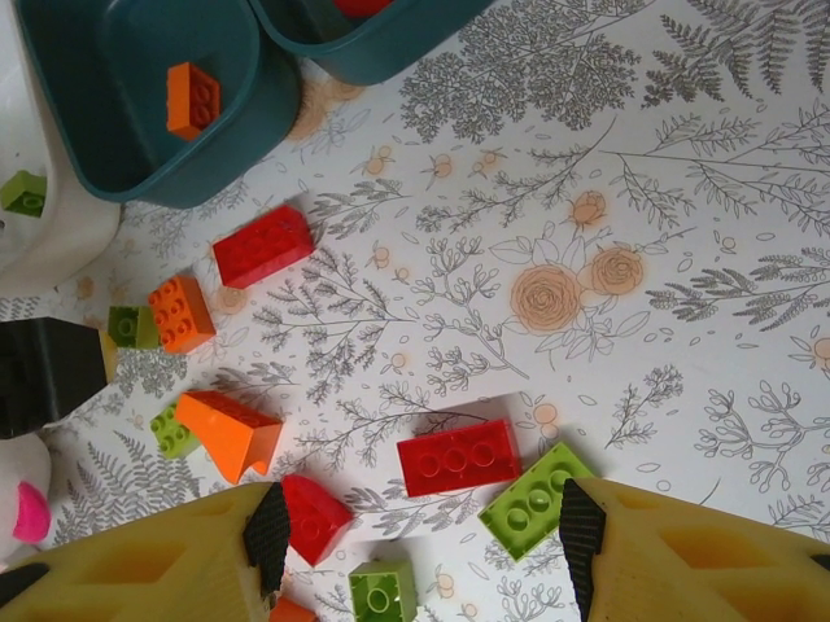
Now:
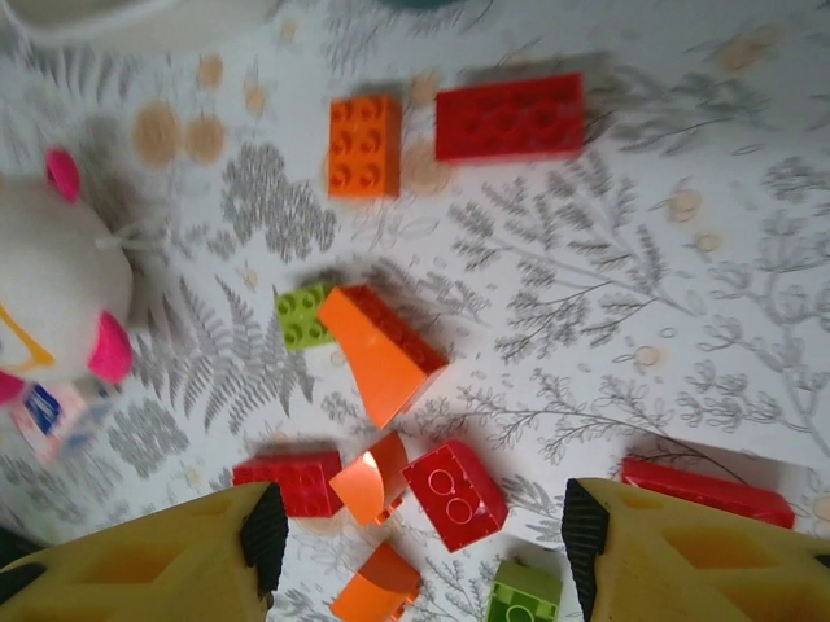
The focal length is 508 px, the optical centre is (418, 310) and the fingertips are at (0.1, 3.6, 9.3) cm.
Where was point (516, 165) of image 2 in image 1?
[281, 271]
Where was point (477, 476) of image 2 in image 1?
[323, 500]
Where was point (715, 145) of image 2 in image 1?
[384, 216]
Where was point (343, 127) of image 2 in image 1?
[158, 307]
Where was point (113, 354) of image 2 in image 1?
[32, 516]
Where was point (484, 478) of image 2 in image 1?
[329, 501]
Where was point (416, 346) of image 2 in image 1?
[254, 417]
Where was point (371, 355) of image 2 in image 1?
[215, 432]
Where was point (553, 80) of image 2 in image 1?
[273, 213]
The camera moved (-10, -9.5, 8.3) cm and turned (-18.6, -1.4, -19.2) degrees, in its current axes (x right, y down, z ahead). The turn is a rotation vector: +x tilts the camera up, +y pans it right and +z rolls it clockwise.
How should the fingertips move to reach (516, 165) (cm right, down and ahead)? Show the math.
Match in image 1: (281, 271)
Lens distortion: small
Without the rotation = (281, 271) rotated by (18.6, 1.4, 19.2) degrees = (333, 52)
Parallax in x = 333 - 516 = -183 px
Pixels from centre = 333 - 418 = -85 px
Depth = (focal length * move right - pixels from centre * move ahead) / parallax = (508 * (-10) - (-85) * 8.3) / (-183) = (-5080 - (-705.5)) / (-183) = -4374.5 / (-183) = 23.9 cm
Right of the camera = (x - centre x) * depth / focal length = (516 - 418) * 23.9 / 508 = 4.6 cm
Down from the camera = (y - centre y) * depth / focal length = (165 - 310) * 23.9 / 508 = -6.8 cm
From the fingertips = (right, down, depth) - fingertips = (4.6, -6.8, 23.9) - (0.1, 3.6, 9.3) = (4.5, -10.4, 14.6) cm
Would closing now pinch that exact spot? no
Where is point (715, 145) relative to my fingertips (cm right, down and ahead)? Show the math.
Match in image 1: (384, 216)
Lens distortion: small
Without the rotation = (384, 216) rotated by (18.6, 1.4, 19.2) degrees = (460, 26)
Parallax in x = 460 - 715 = -255 px
Pixels from centre = 460 - 418 = 42 px
Depth = (focal length * move right - pixels from centre * move ahead) / parallax = (508 * (-10) - 42 * 8.3) / (-255) = (-5080 - 348.6) / (-255) = -5428.6 / (-255) = 21.3 cm
Right of the camera: about 12.6 cm
Down from the camera: about -7.0 cm
From the fingertips = (right, down, depth) - fingertips = (12.6, -7.0, 21.3) - (0.1, 3.6, 9.3) = (12.5, -10.6, 12.0) cm
Would closing now pinch that exact spot? no
